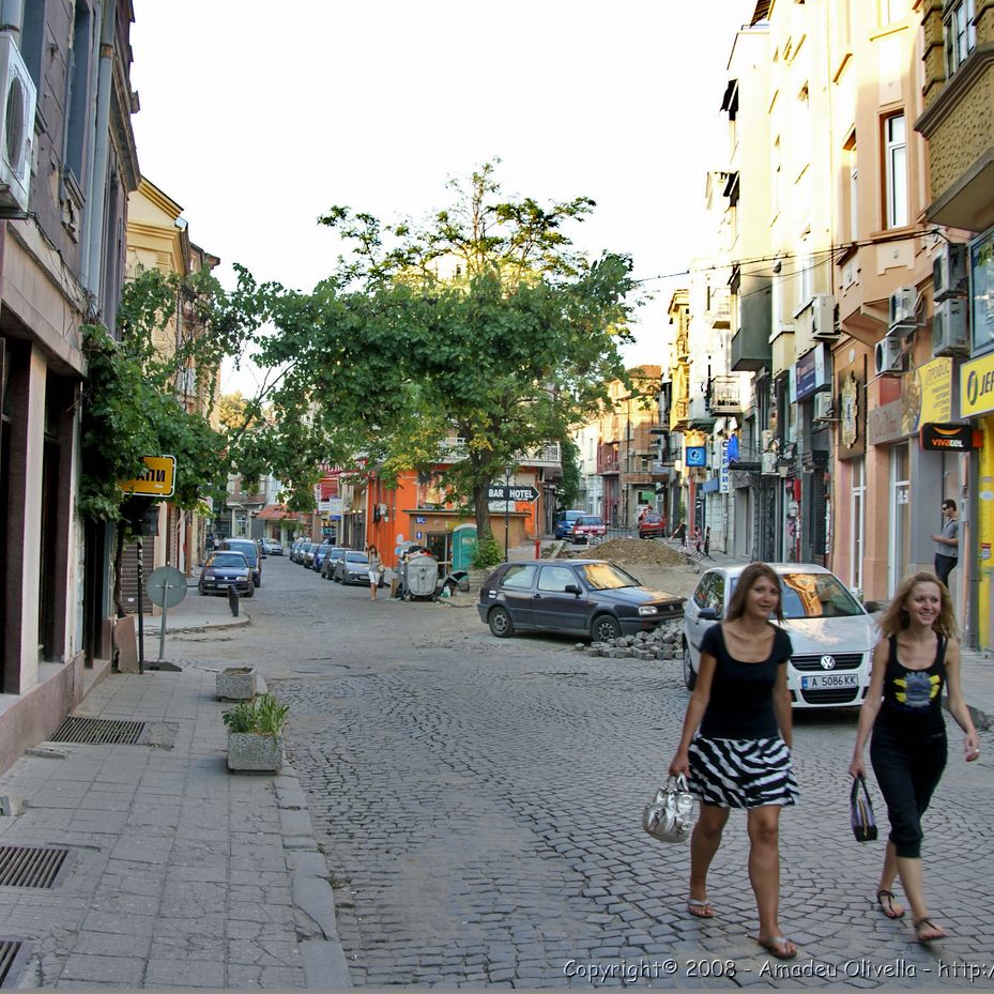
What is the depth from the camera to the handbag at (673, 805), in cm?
542.0
